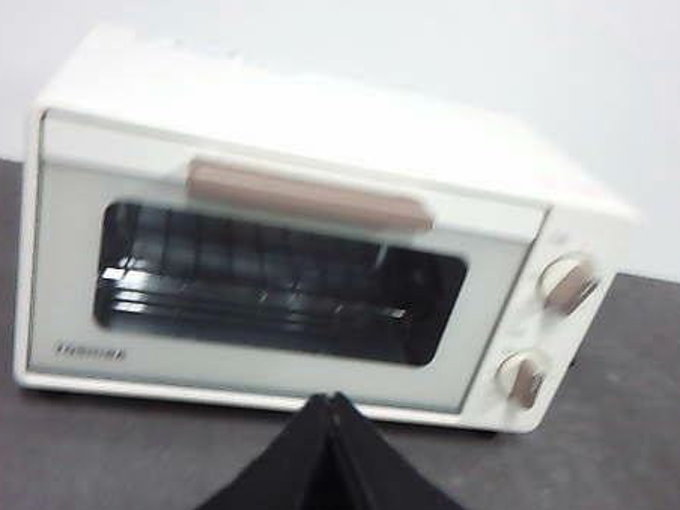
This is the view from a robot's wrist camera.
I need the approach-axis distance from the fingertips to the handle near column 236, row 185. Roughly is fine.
24 cm
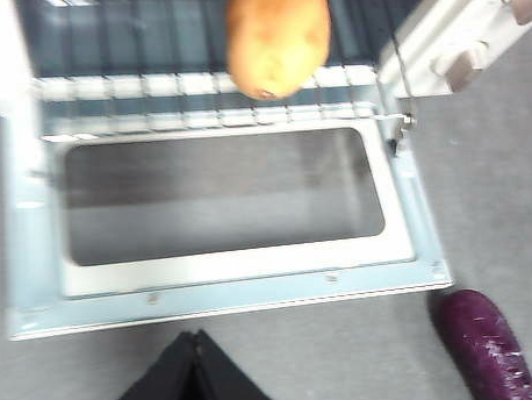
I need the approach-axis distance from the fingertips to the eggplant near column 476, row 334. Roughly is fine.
22 cm
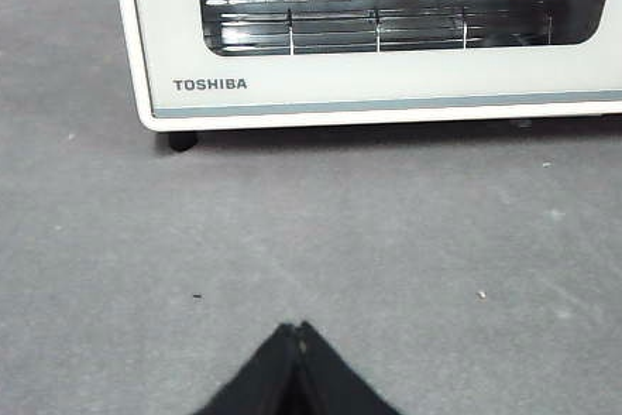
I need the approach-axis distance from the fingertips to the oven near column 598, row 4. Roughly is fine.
27 cm
